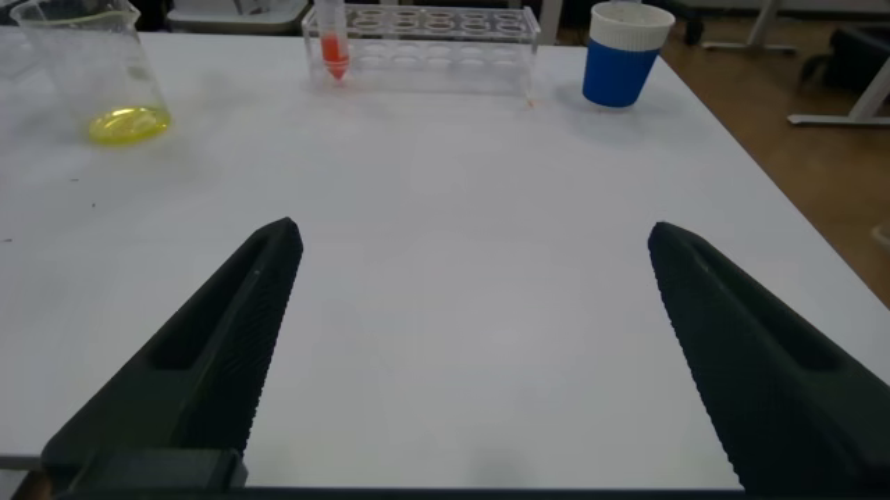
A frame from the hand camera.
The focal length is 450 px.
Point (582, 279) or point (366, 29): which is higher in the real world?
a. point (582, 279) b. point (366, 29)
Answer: b
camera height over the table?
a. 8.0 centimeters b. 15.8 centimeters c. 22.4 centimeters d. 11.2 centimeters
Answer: c
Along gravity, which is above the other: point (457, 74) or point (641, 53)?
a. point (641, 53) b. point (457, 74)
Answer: a
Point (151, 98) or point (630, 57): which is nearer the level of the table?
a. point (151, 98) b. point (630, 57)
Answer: a
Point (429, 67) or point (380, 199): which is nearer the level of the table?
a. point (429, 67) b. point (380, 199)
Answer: b
